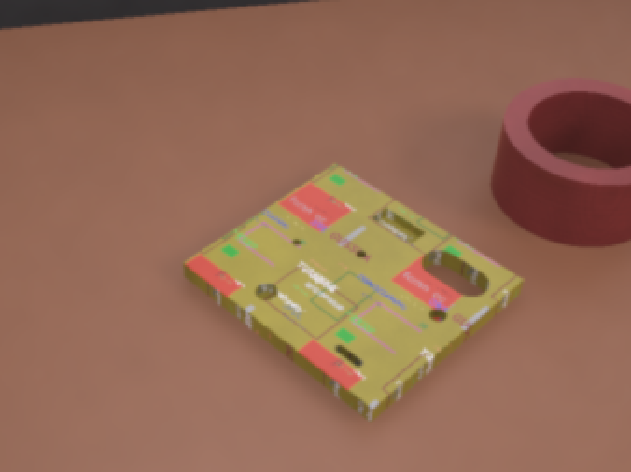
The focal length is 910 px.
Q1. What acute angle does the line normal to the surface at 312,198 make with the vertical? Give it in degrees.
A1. 0

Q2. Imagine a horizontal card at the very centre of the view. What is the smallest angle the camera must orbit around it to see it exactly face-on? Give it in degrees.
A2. 47

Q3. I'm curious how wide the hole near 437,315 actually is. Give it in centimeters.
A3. 1

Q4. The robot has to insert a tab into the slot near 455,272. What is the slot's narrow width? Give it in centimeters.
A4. 2

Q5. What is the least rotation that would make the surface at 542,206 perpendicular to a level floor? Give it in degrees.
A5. 0

